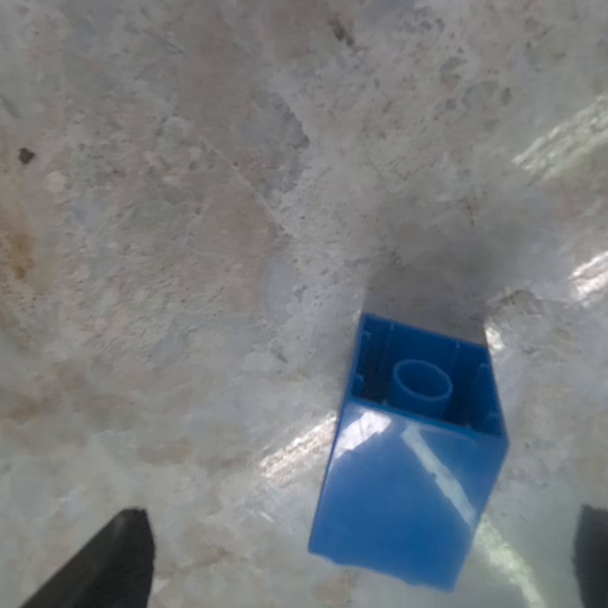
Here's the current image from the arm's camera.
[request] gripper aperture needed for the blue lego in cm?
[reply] approx. 3.2 cm
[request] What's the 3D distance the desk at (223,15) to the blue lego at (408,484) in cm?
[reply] approx. 9.6 cm
